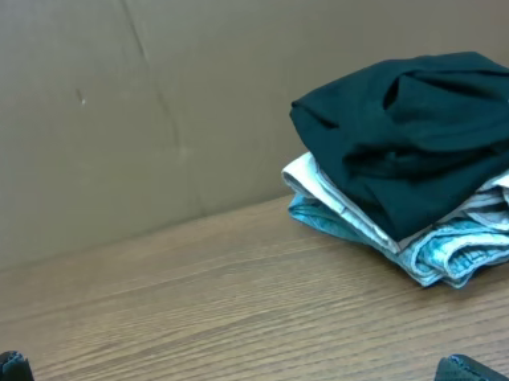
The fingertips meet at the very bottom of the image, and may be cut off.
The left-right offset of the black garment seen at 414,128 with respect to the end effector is 14 centimetres right.
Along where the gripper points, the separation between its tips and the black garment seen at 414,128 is 26 centimetres.
